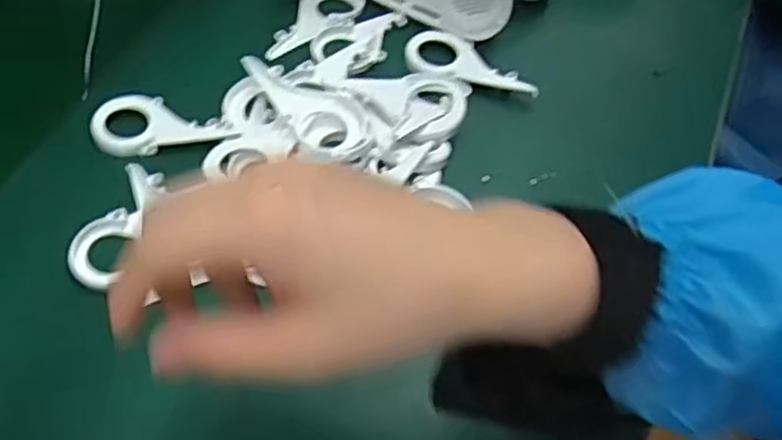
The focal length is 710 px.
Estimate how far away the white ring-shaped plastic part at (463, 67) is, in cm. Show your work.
Edge pixels: (405, 57), (536, 86)
Physical span ~ 9.1 cm
Span in the image = sqrt((536 - 405)**2 + (86 - 57)**2) = 134 px
Distance from the camera = focal length * physical span / span in the image = 710 * 9.1 / 134 = 48.2 cm
